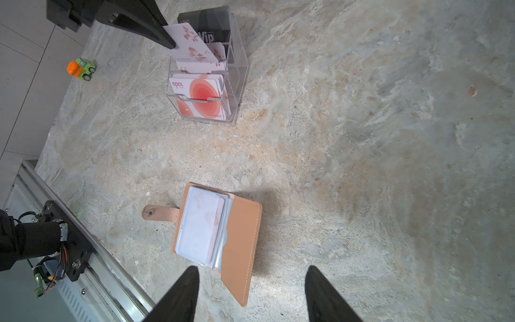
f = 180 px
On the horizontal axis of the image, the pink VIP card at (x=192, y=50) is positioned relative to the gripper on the left.
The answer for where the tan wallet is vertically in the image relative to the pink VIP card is down.
